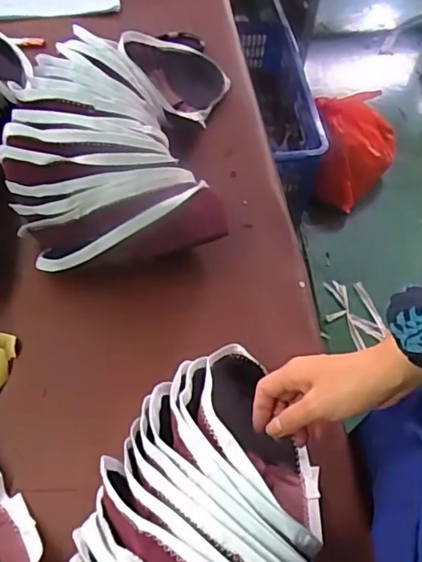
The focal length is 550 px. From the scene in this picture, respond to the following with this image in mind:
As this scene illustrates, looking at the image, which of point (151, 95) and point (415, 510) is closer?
point (415, 510)

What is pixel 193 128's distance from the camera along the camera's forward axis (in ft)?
2.944

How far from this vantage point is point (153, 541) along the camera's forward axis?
16.44 inches

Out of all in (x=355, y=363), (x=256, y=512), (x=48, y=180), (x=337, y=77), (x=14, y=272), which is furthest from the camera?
(x=337, y=77)

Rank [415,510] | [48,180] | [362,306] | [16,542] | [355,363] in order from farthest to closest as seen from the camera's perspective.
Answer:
[362,306] → [48,180] → [16,542] → [355,363] → [415,510]

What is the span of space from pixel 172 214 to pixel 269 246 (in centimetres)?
17.0

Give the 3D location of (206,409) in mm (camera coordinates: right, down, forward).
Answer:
(-4, 114, 483)

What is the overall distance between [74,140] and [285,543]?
1.570 ft

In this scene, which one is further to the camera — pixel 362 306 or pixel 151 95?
pixel 362 306

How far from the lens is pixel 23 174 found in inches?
25.92

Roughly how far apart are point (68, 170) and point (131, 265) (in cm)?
13.3

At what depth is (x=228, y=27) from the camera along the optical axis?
0.995m

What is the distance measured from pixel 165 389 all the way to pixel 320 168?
1.294 m

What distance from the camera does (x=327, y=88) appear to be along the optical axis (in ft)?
8.556

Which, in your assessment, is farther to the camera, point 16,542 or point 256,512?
point 16,542

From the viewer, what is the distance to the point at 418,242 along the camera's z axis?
1.804 metres

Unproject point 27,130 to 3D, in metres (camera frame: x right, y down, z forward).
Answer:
(-0.220, -0.180, 0.655)

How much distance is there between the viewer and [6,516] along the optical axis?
546 millimetres

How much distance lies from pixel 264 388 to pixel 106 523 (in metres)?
0.187

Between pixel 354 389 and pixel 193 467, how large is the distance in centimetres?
14.9

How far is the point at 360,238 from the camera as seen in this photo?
1.776 metres

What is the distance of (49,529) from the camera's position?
0.536 meters

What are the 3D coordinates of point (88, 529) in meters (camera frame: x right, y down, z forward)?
(-0.108, 0.220, 0.477)
